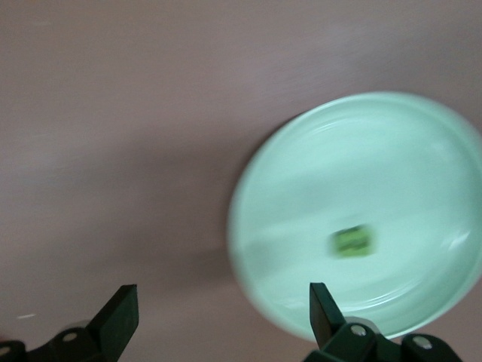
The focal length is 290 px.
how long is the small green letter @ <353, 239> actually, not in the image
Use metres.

0.034m

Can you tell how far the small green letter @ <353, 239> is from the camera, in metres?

0.239m

